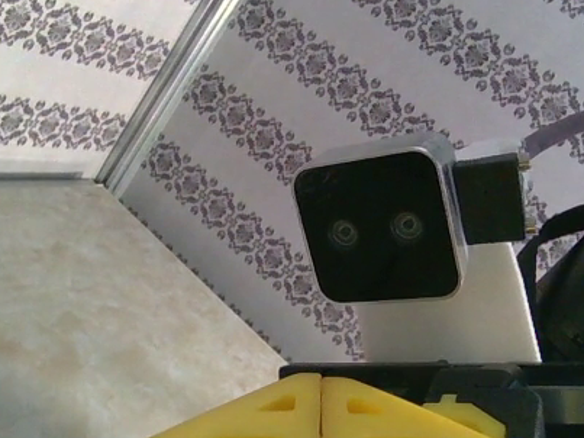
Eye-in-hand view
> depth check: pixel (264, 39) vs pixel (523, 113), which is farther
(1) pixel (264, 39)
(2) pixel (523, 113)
1
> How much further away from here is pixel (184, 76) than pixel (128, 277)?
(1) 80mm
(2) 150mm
2
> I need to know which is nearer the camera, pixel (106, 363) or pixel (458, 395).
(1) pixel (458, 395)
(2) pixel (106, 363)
1
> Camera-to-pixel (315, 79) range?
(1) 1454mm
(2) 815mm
2
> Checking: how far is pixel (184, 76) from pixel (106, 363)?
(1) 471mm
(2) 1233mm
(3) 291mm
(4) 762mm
1
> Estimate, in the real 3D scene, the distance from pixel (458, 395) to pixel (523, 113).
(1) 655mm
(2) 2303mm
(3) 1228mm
1
